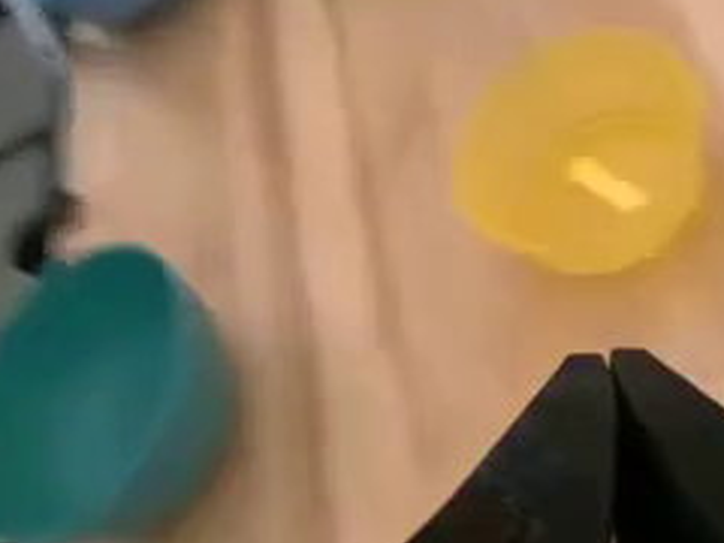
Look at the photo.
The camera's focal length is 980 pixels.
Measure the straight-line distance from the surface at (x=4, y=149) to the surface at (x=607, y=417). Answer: 273.8 centimetres
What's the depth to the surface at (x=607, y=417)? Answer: 8.4 centimetres
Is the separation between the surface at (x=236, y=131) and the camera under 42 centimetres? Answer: No
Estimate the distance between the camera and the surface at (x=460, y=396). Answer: 43.5 centimetres
